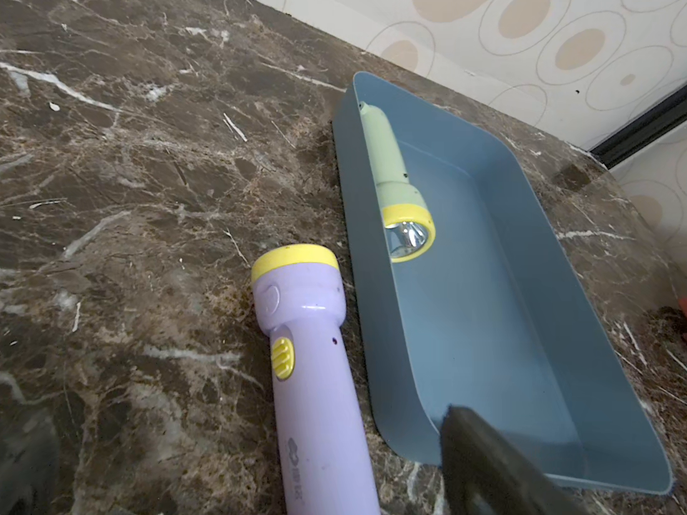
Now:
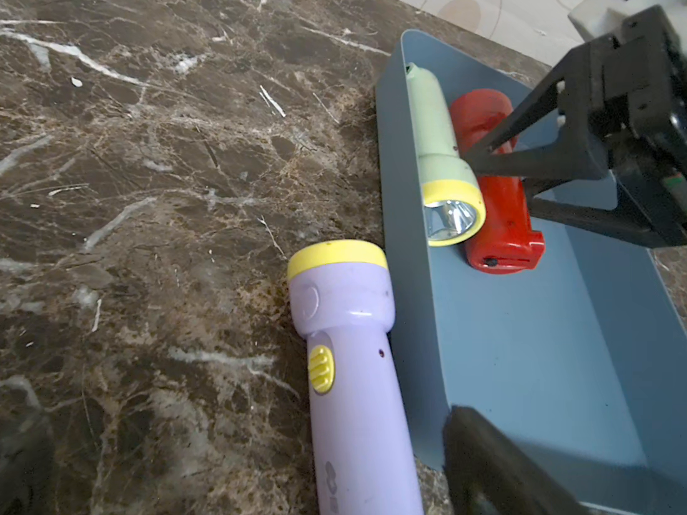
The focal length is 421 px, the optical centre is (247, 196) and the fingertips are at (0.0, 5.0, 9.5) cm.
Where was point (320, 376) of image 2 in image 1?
[281, 364]
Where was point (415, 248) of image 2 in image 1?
[378, 264]
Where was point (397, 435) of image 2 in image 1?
[349, 411]
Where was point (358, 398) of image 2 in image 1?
[314, 381]
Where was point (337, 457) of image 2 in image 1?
[298, 433]
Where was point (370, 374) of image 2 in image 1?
[325, 360]
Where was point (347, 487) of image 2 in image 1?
[307, 457]
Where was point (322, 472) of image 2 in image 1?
[285, 449]
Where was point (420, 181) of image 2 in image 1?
[380, 205]
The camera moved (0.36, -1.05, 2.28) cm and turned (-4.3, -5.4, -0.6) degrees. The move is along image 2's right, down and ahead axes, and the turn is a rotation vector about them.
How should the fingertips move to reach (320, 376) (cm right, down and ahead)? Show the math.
In image 1: (281, 364)
Lens distortion: small
Without the rotation = (281, 364) rotated by (4.3, 5.4, 0.6) degrees = (318, 331)
Disparity in y = 331 − 376 = -45 px
Pixels from centre = 331 − 196 = 135 px
Depth = (focal length × move down − pixels from centre × move ahead) ÷ disparity = (421 × (-1.05) − 135 × 2.28) ÷ (-45) = (-442.05 − 307.8) ÷ (-45) = -749.85 ÷ (-45) = 16.7 cm
Right of the camera ≈ 2.9 cm
Down from the camera ≈ 6.7 cm
Offset = (right, down, depth) − fingertips = (2.9, 6.7, 16.7) − (0.0, 5.0, 9.5) = (2.9, 1.7, 7.2) cm
Between the fingers? no
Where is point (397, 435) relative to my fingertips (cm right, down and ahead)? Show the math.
In image 1: (349, 411)
Lens distortion: small
Without the rotation = (349, 411) rotated by (4.3, 5.4, 0.6) degrees = (386, 379)
Disparity in y = 379 − 435 = -56 px
Pixels from centre = 379 − 196 = 183 px
Depth = (focal length × move down − pixels from centre × move ahead) ÷ disparity = (421 × (-1.05) − 183 × 2.28) ÷ (-56) = (-442.05 − 417.24) ÷ (-56) = -859.29 ÷ (-56) = 15.3 cm
Right of the camera ≈ 5.5 cm
Down from the camera ≈ 8.2 cm
Offset = (right, down, depth) − fingertips = (5.5, 8.2, 15.3) − (0.0, 5.0, 9.5) = (5.5, 3.2, 5.8) cm
Between the fingers? no
